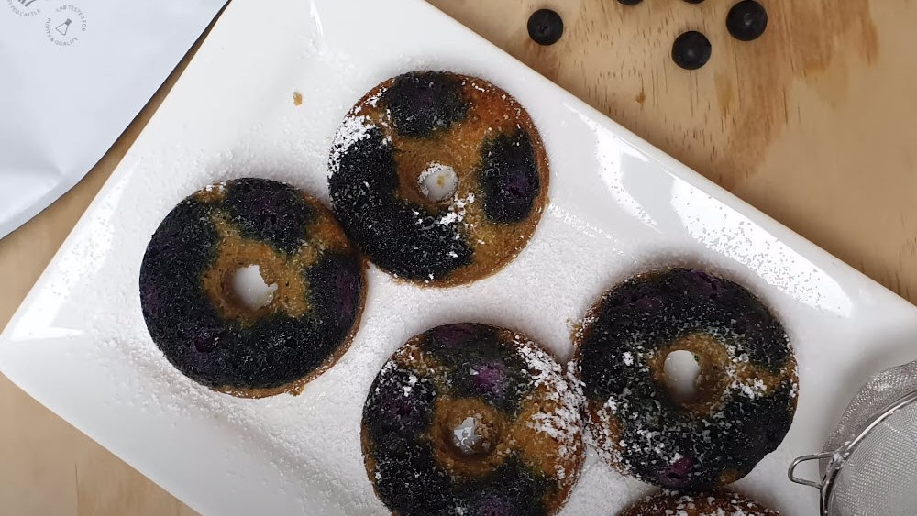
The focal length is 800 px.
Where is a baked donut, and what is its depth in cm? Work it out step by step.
Location: (220, 312)
Endpoints: (145, 253), (358, 323)
Size in pixels = sqrt((358 - 145)**2 + (323 - 253)**2) = 224 px
Physical size ~ 7.4 cm
Depth = focal length * physical size / size in pixels = 800 * 7.4 / 224 = 26.4 cm
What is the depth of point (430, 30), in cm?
27.8
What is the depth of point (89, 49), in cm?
30.5
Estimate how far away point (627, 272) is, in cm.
28.1
